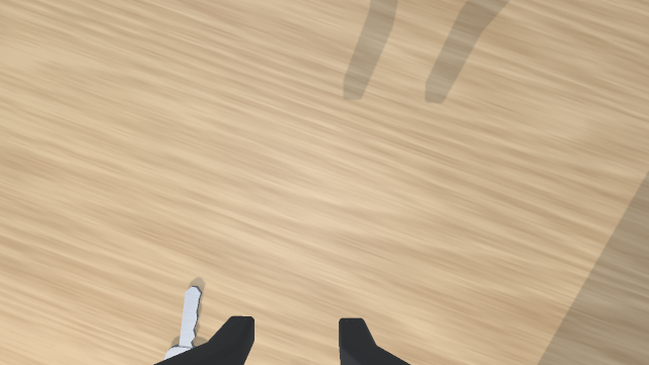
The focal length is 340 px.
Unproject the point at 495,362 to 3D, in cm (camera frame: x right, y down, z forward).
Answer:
(9.3, 9.8, 18.6)

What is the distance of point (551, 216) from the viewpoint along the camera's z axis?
0.186 metres

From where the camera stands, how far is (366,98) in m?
0.189

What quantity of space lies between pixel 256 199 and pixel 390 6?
5.14 inches

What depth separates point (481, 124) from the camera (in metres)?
0.188

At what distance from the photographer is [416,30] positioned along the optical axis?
189mm

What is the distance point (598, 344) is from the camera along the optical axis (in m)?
0.185

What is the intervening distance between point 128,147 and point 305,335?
0.144 meters

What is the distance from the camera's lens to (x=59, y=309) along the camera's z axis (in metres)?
0.192

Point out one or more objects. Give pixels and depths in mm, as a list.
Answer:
- key (188,322): 187 mm

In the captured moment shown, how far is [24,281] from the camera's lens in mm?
192

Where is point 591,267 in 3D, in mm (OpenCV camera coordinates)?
(145, 46, 185)

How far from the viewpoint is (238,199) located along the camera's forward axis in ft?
0.624

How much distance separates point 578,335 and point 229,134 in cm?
22.0

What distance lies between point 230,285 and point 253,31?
0.465ft
